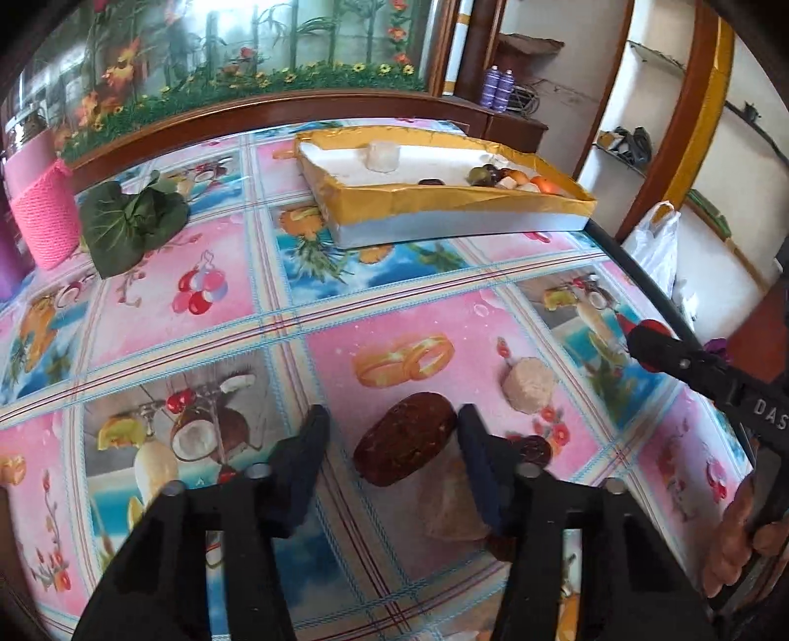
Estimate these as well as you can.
the dark red-brown oval fruit at (405, 444) width across: 2.5 centimeters
lens-to-dark red-brown oval fruit at (405, 444) distance: 10.5 centimeters
the pale rough chunk observed depth: 13.6 centimeters
